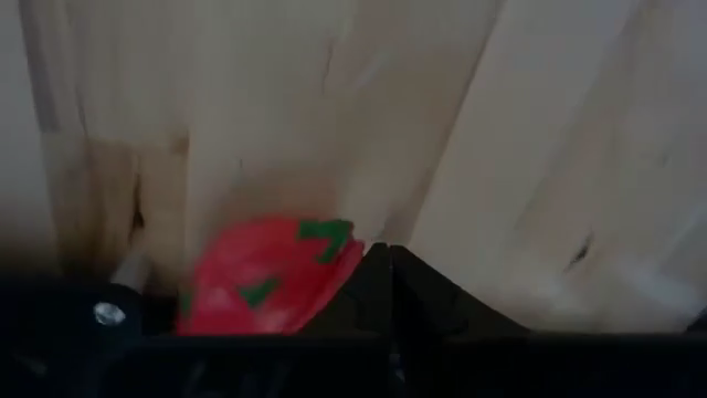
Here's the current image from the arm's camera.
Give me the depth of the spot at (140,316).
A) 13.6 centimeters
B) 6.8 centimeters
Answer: A)
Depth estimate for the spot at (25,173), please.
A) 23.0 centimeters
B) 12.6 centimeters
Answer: B)
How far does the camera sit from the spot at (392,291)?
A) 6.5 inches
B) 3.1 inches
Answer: B)
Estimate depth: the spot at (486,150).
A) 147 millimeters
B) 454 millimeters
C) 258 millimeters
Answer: A)
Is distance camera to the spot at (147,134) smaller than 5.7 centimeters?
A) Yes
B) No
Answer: B)
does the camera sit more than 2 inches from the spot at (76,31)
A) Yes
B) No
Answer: A)
